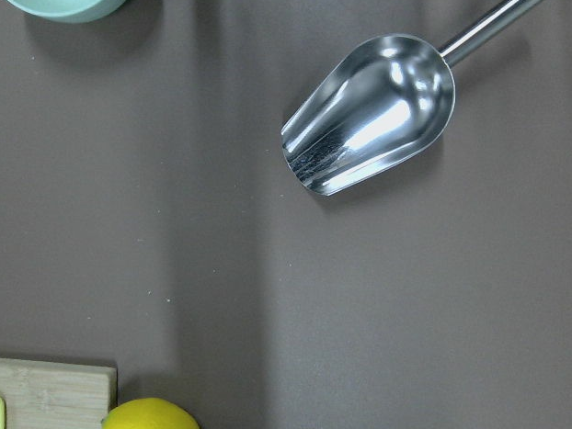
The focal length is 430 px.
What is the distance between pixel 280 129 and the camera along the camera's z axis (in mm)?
382

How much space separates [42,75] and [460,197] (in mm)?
400

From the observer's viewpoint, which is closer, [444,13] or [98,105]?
[444,13]

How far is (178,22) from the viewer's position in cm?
38.8

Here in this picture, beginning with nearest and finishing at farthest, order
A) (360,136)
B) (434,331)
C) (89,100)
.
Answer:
(360,136)
(434,331)
(89,100)

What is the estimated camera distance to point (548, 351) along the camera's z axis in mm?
365

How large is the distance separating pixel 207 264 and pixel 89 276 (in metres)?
0.11

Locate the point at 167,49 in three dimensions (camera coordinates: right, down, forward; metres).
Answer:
(-0.108, -0.152, 0.390)

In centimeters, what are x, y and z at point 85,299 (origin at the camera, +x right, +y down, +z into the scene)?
(-18.9, 8.1, 40.2)

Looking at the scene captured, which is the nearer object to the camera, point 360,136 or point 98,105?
point 360,136

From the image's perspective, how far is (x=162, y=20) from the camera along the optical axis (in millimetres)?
390

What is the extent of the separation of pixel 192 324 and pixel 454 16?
0.36 m

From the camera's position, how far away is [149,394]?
0.40 metres

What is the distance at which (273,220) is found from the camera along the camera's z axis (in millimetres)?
384

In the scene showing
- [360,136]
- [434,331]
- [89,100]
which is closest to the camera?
[360,136]

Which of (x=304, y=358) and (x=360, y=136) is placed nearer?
(x=360, y=136)

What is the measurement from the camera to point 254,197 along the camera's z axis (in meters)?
0.39

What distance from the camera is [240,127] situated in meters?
0.39

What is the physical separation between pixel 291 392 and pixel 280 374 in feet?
0.07

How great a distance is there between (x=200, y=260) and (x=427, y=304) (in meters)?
0.21

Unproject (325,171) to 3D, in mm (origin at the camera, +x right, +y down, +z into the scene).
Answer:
(33, -37, 359)

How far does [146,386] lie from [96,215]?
0.17 metres

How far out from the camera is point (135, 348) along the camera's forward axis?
1.308 feet
